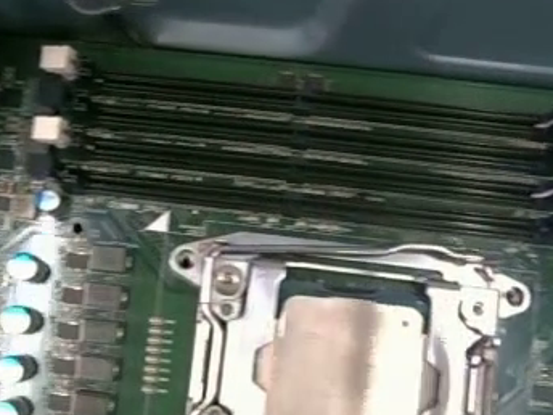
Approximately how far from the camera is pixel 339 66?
0.198m

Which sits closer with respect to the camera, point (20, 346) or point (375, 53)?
point (20, 346)

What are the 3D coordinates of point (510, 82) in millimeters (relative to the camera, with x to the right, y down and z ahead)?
(67, -36, 202)

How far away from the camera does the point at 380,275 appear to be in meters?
0.182

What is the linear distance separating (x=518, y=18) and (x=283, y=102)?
0.062 metres

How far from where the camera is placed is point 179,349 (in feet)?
0.575

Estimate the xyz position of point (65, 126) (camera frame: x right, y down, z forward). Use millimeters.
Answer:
(-57, -22, 169)

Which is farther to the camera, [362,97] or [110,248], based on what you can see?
[362,97]

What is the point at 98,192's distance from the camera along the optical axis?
0.178 metres

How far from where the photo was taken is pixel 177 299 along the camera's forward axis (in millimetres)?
178

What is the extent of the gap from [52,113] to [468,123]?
119 mm

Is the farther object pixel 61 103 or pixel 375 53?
pixel 375 53

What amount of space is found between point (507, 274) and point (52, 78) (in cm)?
13.9

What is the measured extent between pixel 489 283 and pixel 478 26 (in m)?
0.069

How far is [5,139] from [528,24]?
0.144 metres

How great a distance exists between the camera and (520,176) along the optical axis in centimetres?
19.5

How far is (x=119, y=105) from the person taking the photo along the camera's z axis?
0.607 ft

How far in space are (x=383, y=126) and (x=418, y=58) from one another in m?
0.021

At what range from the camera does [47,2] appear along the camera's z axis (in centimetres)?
17.3

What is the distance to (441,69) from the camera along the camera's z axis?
0.198 metres

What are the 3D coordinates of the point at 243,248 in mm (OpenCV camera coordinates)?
(-9, 12, 179)
